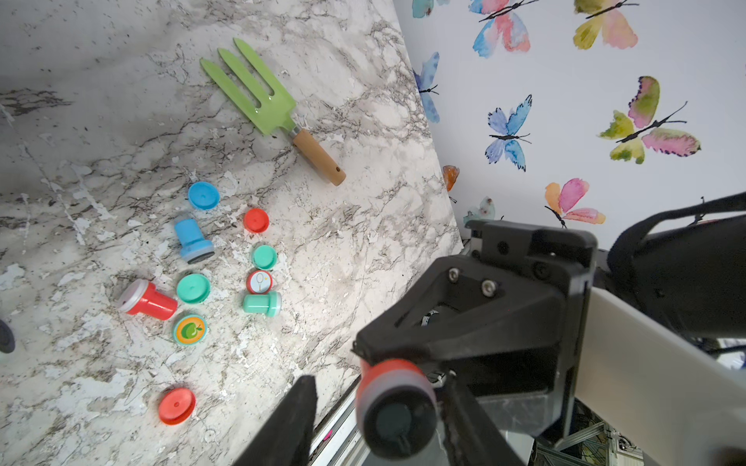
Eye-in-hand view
### need width of the red cap at column 180, row 402
Report lengths in cm.
2.7

### How far does the red cap at column 180, row 402 lie from the point of view of this shot, in cm?
23.3

